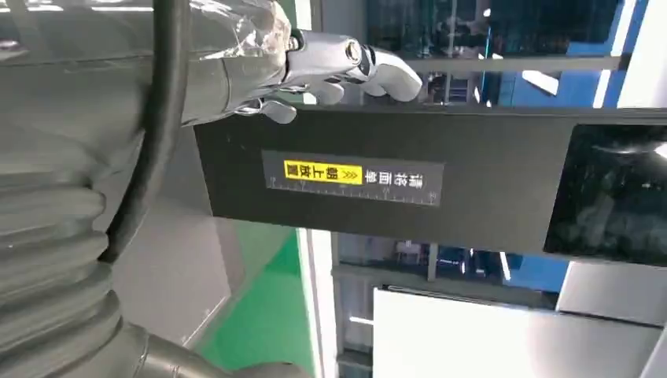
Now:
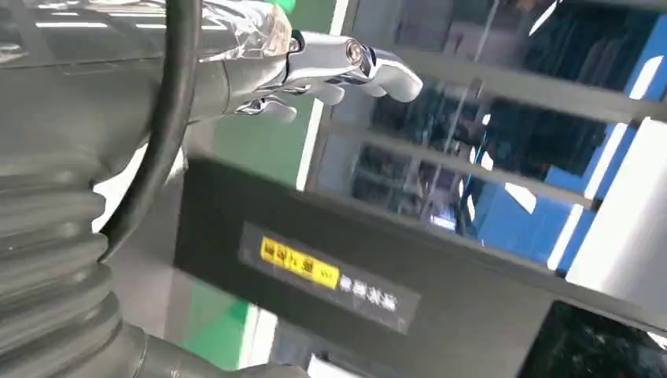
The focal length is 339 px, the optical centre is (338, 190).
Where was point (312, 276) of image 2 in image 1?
[338, 181]
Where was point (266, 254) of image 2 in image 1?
[291, 175]
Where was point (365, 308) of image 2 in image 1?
[394, 193]
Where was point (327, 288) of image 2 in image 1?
[354, 187]
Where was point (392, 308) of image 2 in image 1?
[420, 185]
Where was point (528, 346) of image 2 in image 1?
[559, 179]
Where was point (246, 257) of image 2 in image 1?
[274, 183]
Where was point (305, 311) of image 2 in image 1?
[342, 215]
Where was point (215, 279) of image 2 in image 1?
[254, 213]
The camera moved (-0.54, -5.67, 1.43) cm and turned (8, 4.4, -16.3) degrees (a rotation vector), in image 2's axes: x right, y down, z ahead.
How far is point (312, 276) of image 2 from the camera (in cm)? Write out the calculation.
Match in image 1: (338, 181)
Lens distortion: small
Without the rotation = (338, 181) rotated by (-8, -4.4, 16.3) degrees = (308, 225)
Parallax in y = 225 - 276 = -51 px
Pixels from centre = 225 - 190 = 35 px
Depth = (focal length × move down - pixels from centre × move ahead) / parallax = (339 × (-5.67) - 35 × 1.43) / (-51) = (-1922.13 - 50.05) / (-51) = -1972.18 / (-51) = 38.7 cm
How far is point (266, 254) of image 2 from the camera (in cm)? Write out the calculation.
Match in image 1: (291, 175)
Lens distortion: small
Without the rotation = (291, 175) rotated by (-8, -4.4, 16.3) degrees = (264, 205)
Parallax in y = 205 - 254 = -49 px
Pixels from centre = 205 - 190 = 15 px
Depth = (focal length × move down - pixels from centre × move ahead) / parallax = (339 × (-5.67) - 15 × 1.43) / (-49) = (-1922.13 - 21.45) / (-49) = -1943.58 / (-49) = 39.7 cm
